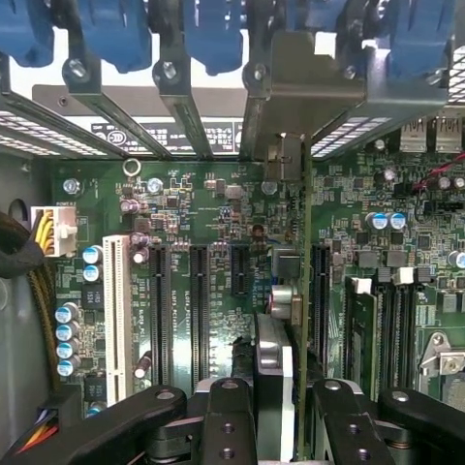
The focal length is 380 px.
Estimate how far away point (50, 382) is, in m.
0.20
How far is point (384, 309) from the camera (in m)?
0.20
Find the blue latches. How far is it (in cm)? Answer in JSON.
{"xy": [118, 29], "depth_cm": 7.2}
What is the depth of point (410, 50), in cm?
7.7
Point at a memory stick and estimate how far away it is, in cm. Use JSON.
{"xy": [360, 329], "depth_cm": 18.6}
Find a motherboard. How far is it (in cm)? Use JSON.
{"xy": [407, 243], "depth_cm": 20.3}
